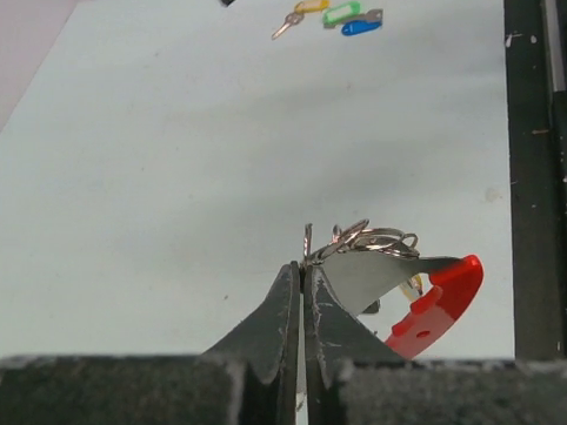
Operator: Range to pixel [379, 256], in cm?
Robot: Roughly 16.2 cm.
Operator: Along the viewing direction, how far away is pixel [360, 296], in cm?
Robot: 17.0 cm or so.
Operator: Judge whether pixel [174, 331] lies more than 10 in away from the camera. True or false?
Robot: True.
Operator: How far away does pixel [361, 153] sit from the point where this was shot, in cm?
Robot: It's 46.3 cm away.
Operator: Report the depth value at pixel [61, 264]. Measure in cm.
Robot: About 52.8 cm from the camera.
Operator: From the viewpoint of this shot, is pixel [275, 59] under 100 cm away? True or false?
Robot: True.
